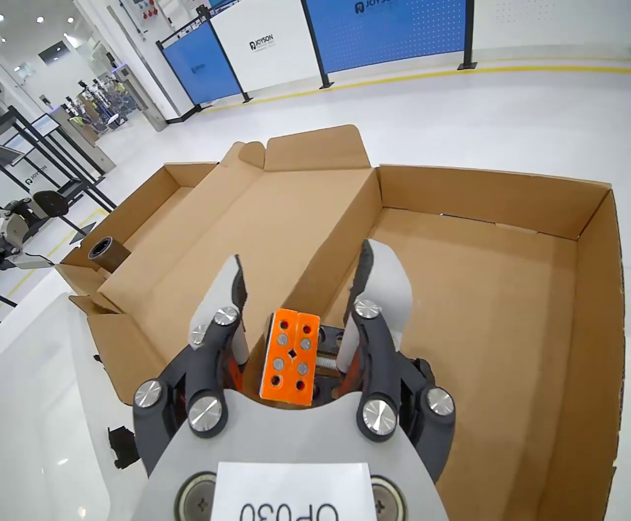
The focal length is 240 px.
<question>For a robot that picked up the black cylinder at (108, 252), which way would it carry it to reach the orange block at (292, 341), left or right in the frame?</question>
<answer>Right</answer>
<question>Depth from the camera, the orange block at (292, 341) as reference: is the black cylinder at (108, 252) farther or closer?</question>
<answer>Farther</answer>
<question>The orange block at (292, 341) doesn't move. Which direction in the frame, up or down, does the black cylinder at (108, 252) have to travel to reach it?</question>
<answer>Down</answer>
